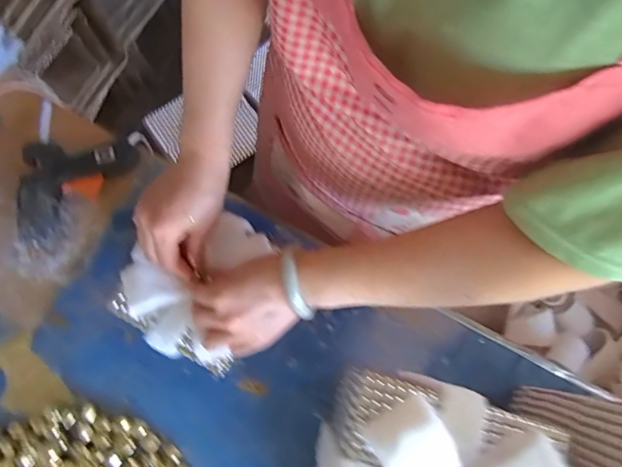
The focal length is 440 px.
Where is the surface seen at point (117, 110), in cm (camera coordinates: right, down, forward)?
(-64.9, -41.0, 145.6)

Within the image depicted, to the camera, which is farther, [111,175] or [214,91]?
[111,175]

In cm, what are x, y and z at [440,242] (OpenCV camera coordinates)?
(10.5, 0.7, 35.6)

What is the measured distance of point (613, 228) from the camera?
257 mm

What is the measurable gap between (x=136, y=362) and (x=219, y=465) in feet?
0.618

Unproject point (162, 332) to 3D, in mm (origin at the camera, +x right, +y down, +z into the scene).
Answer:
(-168, 112, 492)

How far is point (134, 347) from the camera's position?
0.636 meters

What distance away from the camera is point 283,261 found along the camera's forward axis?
40.6cm

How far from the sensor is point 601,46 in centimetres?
18.2

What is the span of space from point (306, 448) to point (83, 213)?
0.480 m

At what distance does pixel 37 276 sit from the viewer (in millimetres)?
657

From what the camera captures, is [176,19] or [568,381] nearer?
[568,381]

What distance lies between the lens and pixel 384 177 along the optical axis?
390mm

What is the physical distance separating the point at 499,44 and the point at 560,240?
0.483ft

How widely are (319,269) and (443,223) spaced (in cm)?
11.3

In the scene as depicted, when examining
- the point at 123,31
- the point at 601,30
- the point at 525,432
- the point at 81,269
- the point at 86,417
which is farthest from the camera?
the point at 123,31

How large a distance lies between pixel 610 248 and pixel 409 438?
0.219m

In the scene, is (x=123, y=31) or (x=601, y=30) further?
(x=123, y=31)

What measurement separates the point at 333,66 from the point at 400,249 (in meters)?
0.157

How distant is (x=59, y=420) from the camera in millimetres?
601

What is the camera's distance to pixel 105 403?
0.614 metres

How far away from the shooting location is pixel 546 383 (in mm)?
642

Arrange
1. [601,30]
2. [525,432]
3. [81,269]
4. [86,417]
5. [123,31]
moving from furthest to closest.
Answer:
[123,31], [81,269], [86,417], [525,432], [601,30]
